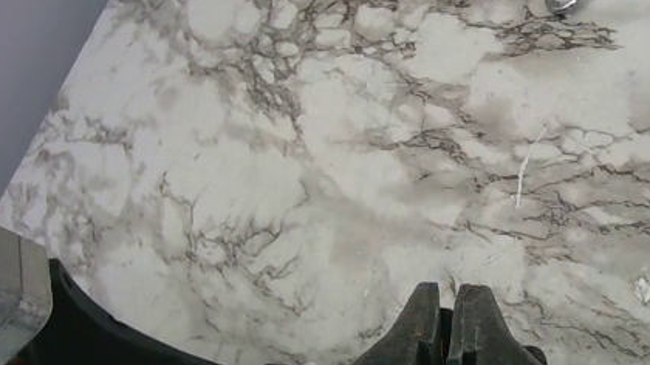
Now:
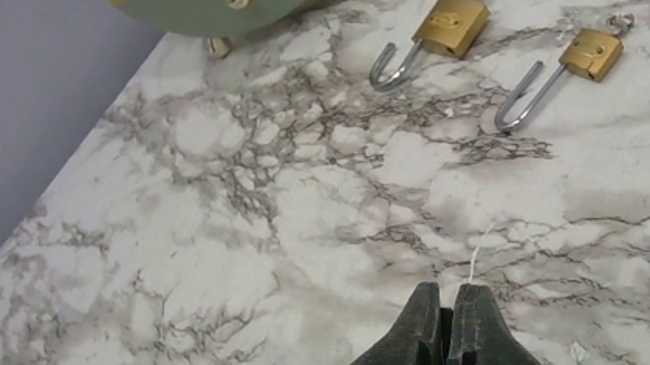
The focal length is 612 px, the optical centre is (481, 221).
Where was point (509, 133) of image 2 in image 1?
[564, 16]
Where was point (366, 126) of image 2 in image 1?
[393, 6]
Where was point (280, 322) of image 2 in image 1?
[311, 237]
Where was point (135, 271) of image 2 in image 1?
[161, 173]
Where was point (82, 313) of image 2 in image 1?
[114, 216]
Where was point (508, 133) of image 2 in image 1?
[562, 16]
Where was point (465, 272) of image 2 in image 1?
[512, 189]
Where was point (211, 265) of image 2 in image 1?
[236, 169]
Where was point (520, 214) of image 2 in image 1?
[577, 119]
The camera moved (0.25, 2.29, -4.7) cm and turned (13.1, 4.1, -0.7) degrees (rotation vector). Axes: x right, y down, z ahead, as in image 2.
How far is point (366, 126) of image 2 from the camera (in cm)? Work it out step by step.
Same point in image 1: (393, 6)
Lens distortion: small
Corrected for the turn = (393, 6) rotated by (-13.1, -4.1, 0.7) degrees = (355, 151)
Disparity in y = 151 - 126 = 25 px
Pixels from centre = 151 - 221 = -70 px
Depth = (focal length · move down - pixels from centre · move ahead) / disparity = (612 · 2.29 - (-70) · (-4.7)) / 25 = (1401.48 - 329) / 25 = 1072.48 / 25 = 42.9 cm
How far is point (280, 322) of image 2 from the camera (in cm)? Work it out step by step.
Same point in image 1: (311, 237)
Lens distortion: small
Corrected for the turn = (311, 237) rotated by (-13.1, -4.1, 0.7) degrees = (255, 380)
Disparity in y = 380 - 322 = 58 px
Pixels from centre = 380 - 221 = 159 px
Depth = (focal length · move down - pixels from centre · move ahead) / disparity = (612 · 2.29 - 159 · (-4.7)) / 58 = (1401.48 - (-747.3)) / 58 = 2148.78 / 58 = 37.0 cm
